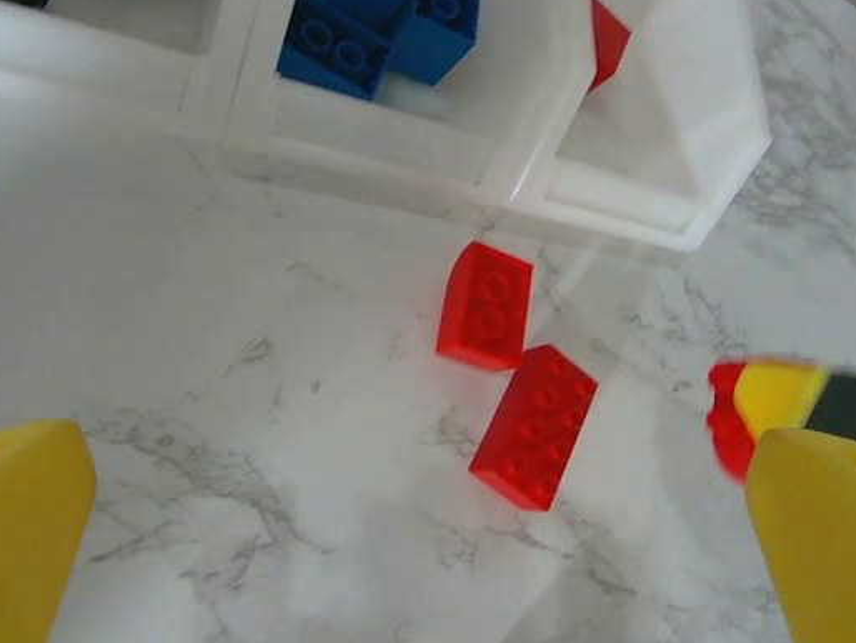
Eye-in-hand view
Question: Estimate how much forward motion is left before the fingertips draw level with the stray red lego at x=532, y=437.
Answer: 12.6 cm

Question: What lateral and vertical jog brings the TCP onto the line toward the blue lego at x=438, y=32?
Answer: 0.6 cm to the right, then 1.9 cm up

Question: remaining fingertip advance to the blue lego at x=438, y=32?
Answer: 22.0 cm

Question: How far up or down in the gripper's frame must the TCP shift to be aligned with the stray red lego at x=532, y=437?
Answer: 12.2 cm down

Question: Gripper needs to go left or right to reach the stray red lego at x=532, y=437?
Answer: right

